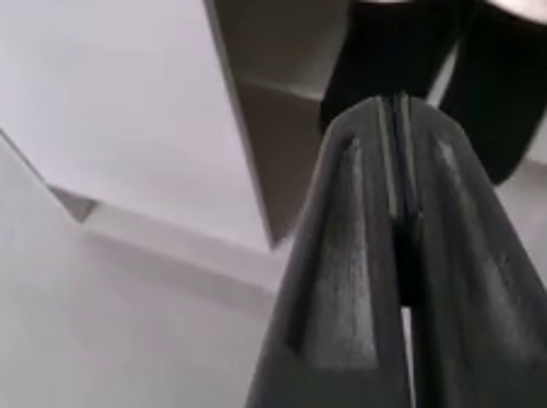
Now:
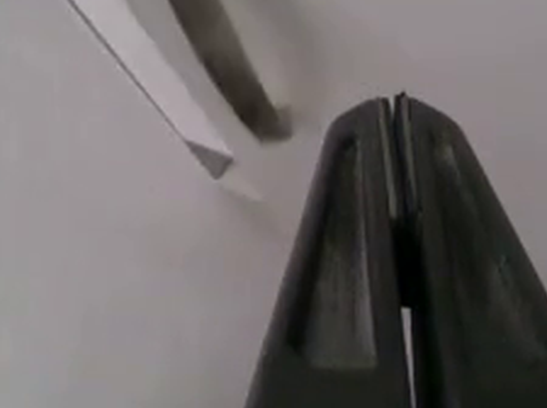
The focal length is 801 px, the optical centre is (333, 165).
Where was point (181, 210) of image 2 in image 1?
[43, 256]
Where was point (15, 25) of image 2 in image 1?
out of view
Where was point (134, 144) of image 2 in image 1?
out of view
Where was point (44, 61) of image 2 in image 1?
out of view
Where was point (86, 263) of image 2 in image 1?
out of view
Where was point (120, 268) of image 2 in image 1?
out of view
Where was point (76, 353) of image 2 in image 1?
out of view
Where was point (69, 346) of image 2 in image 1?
out of view
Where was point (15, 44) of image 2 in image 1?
out of view
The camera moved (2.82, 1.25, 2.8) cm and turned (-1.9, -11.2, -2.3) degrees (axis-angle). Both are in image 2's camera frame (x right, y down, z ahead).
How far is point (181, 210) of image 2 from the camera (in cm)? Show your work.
Same point in image 1: (43, 256)
Lens distortion: small
Without the rotation = (43, 256) rotated by (1.9, 11.2, 2.3) degrees = (208, 217)
Disparity in x = 208 − 181 = 27 px
Pixels from centre = 208 − 333 = -125 px
Depth = (focal length × move right − pixels from centre × move ahead) ÷ disparity = (801 × 2.82 − (-125) × 2.8) ÷ 27 = (2258.82 − (-350)) ÷ 27 = 2608.82 ÷ 27 = 96.6 cm
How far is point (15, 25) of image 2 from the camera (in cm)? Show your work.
Same point in image 1: out of view, so can't triangulate
Depth ≈ 115.1 cm
